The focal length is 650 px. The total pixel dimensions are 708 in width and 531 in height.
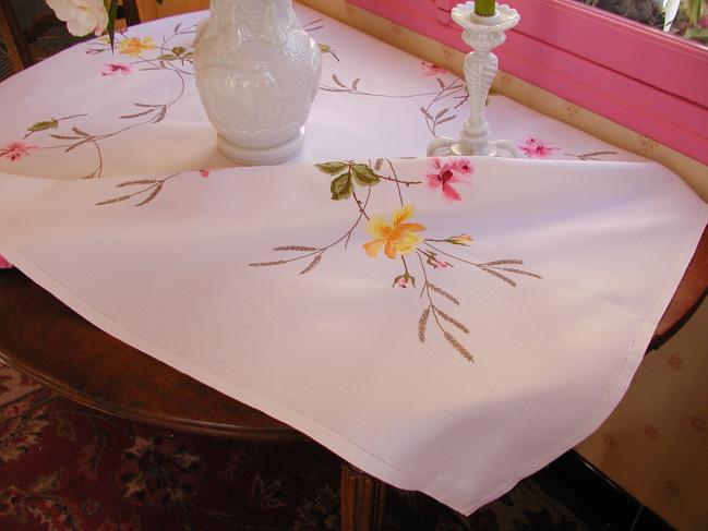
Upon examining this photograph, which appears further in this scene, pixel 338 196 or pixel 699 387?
pixel 699 387

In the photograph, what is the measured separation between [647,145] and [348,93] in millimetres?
462

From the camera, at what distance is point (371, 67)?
44.6 inches

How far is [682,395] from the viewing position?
3.49 feet

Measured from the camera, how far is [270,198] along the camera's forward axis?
0.76m

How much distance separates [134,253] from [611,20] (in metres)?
0.68

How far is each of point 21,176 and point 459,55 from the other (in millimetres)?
711

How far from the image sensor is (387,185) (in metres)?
0.77

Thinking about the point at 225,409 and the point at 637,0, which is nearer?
the point at 225,409

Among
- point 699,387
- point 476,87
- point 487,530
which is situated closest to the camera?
point 476,87

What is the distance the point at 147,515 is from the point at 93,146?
2.58 feet

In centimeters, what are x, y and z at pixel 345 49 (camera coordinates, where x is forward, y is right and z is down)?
(119, -2, -40)

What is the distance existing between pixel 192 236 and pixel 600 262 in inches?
17.6

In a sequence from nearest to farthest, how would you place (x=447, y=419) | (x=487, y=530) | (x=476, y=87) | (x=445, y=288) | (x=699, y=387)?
1. (x=447, y=419)
2. (x=445, y=288)
3. (x=476, y=87)
4. (x=699, y=387)
5. (x=487, y=530)

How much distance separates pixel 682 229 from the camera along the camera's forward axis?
0.75 metres

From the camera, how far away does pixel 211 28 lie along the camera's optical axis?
30.9 inches

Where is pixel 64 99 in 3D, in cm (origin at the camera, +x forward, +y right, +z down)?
(103, -46, -26)

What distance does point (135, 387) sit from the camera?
622 millimetres

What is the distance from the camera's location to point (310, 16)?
132 cm

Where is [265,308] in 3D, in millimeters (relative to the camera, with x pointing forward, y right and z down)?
(654, -89, 43)

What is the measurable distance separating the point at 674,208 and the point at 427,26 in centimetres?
57

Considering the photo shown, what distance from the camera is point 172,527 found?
129 centimetres
